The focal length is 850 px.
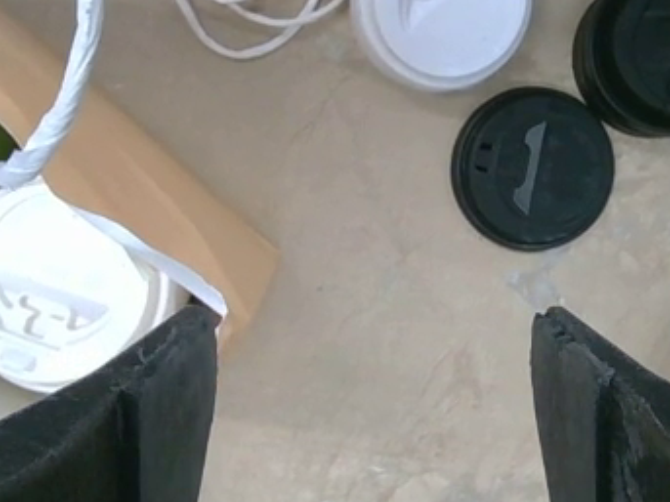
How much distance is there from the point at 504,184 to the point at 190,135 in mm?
171

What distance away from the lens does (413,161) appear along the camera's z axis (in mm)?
464

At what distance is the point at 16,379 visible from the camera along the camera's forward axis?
0.343m

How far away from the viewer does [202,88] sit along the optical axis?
45.8 centimetres

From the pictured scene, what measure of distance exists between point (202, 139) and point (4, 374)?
0.173 metres

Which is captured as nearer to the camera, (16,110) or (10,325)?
(16,110)

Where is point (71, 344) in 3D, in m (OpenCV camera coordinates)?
(-0.102, 0.036, 0.336)

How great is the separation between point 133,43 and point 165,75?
0.023 m

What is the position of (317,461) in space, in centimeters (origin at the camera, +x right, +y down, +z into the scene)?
(-0.9, 11.8, 47.8)

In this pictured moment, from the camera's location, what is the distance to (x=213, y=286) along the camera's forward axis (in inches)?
8.05

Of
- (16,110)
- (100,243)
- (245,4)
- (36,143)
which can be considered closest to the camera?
(36,143)

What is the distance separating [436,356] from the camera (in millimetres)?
474

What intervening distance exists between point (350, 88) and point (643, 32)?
15.6cm

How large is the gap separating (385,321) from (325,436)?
0.239 feet

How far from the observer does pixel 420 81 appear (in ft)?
1.394

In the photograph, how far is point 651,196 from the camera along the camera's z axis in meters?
0.469

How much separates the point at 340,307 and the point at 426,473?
107mm

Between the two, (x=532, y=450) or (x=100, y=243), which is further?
(x=532, y=450)

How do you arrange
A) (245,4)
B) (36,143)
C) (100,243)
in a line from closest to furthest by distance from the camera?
(36,143), (100,243), (245,4)

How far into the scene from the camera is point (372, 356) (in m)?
0.474

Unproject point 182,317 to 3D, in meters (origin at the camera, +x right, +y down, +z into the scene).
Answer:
(-0.024, 0.011, 0.137)

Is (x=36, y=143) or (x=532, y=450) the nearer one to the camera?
(x=36, y=143)

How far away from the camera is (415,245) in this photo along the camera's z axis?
46.9cm
